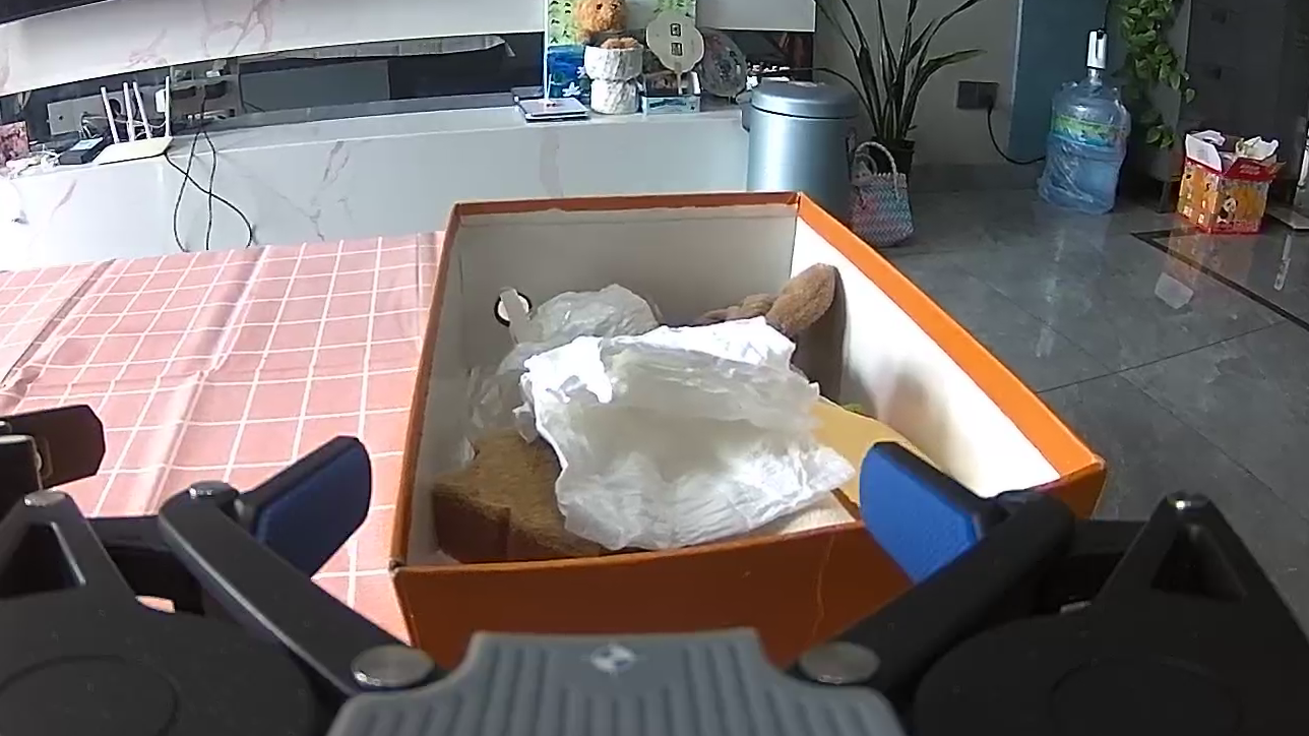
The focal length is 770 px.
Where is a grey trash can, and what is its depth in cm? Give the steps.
Pixel: (802, 128)
Endpoints: (749, 145), (850, 152)
Apparent size = √((850 − 749)² + (152 − 145)²) = 101 px
Real size ≈ 22.0 cm
Depth = focal length × real size / apparent size = 770 × 22.0 / 101 = 167.7 cm
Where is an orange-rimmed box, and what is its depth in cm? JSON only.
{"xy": [886, 353], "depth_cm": 34.7}
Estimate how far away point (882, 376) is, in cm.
35.2
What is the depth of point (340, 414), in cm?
41.9
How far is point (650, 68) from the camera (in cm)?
177.6
